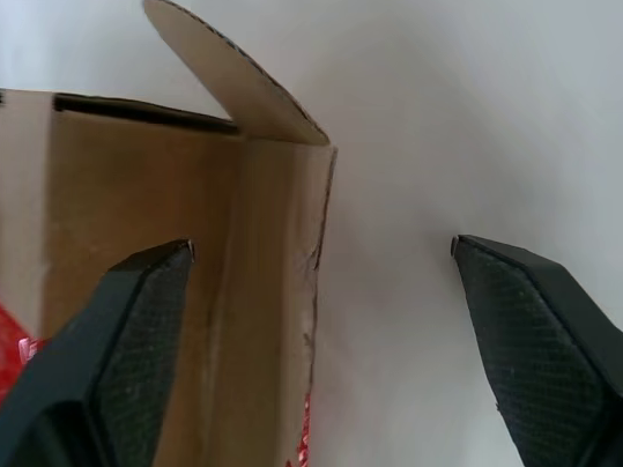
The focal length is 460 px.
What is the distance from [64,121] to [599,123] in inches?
4.08

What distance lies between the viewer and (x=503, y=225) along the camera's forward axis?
10.0cm

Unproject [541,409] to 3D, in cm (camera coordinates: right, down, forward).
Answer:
(3.4, 2.6, 6.9)

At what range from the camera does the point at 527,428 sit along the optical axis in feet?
0.242

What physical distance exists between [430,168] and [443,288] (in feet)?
0.090

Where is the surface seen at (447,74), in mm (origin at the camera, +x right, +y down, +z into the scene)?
(30, -35, 100)

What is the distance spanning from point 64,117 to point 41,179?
1.5 cm

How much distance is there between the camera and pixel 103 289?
7.1cm

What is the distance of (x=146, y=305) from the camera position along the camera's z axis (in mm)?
72

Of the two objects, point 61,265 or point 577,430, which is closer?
point 577,430

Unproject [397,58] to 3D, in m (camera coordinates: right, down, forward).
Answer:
(0.020, -0.041, 0.104)

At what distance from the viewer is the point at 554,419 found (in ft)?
0.218

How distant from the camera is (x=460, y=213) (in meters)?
0.102

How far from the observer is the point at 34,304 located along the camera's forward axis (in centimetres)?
9.0

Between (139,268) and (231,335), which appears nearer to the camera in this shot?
(139,268)

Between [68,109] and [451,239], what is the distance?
83 mm

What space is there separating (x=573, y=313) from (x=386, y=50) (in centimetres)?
7.0

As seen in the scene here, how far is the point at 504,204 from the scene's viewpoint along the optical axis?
99mm

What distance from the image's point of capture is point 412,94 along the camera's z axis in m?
0.104

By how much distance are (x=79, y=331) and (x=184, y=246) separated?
0.096 feet

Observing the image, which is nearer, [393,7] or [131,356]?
[131,356]
